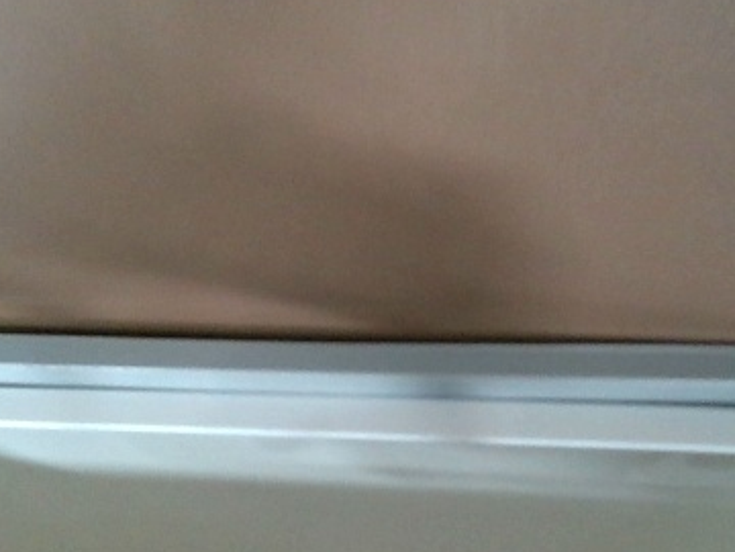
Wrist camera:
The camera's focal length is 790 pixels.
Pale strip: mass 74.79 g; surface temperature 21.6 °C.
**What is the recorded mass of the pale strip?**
74.79 g

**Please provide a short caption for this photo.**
Blurred close-up of a silvery strip beside a brown surface

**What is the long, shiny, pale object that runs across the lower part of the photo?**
It appears to be a smooth strip of edging or rail, possibly made of metal.

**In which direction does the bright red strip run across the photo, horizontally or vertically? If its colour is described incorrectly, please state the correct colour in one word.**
Silver

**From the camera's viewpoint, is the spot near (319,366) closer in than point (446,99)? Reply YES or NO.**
NO

